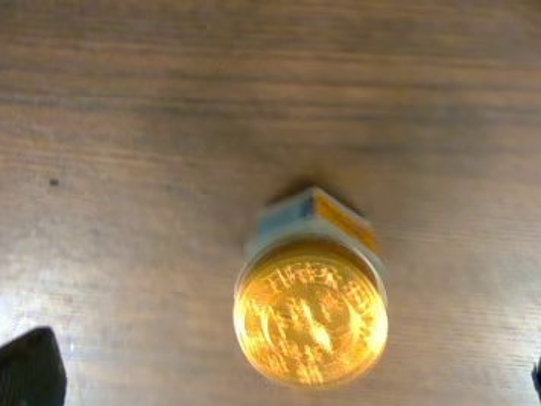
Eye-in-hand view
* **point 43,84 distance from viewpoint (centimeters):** 17.3
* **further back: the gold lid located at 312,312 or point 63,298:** point 63,298
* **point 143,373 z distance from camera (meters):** 0.201
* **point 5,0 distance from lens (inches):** 6.5
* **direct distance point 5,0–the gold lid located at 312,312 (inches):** 5.6
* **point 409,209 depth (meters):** 0.169
